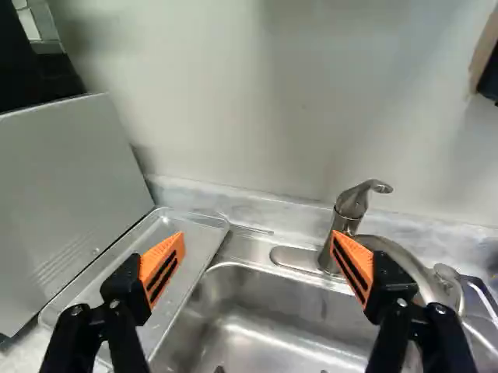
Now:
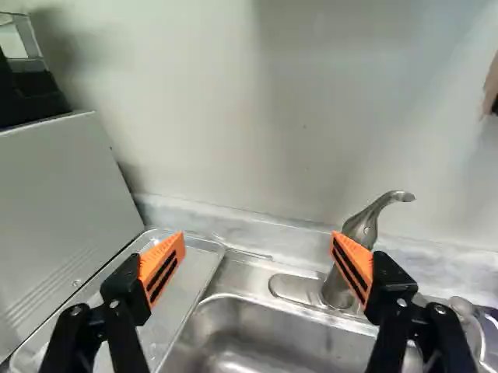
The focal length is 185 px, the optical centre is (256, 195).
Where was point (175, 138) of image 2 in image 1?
[183, 120]
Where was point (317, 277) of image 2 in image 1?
[314, 249]
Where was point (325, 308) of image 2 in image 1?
[321, 273]
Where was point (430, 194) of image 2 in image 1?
[419, 171]
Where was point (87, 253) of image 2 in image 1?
[104, 225]
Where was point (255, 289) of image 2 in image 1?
[257, 259]
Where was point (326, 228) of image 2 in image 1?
[322, 204]
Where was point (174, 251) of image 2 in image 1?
on the gripper
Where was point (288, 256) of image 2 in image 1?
[288, 231]
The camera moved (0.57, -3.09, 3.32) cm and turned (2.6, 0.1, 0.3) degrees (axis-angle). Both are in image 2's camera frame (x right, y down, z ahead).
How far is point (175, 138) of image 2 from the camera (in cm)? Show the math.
Match in image 1: (183, 120)
Lens distortion: small
Corrected for the turn = (183, 120) rotated by (-2.6, -0.1, -0.3) degrees = (184, 130)
Parallax in x = 184 - 175 = 9 px, too small to triangulate
Depth by eye ≈ 40.1 cm
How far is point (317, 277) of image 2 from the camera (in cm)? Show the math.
Match in image 1: (314, 249)
Lens distortion: small
Corrected for the turn = (314, 249) rotated by (-2.6, -0.1, -0.3) degrees = (315, 258)
Parallax in y = 258 - 277 = -19 px
Pixels from centre = 258 - 195 = 63 px
Depth = (focal length × move down - pixels from centre × move ahead) / parallax = (185 × (-3.09) - 63 × 3.32) / (-19) = (-571.65 - 209.16) / (-19) = -780.81 / (-19) = 41.1 cm
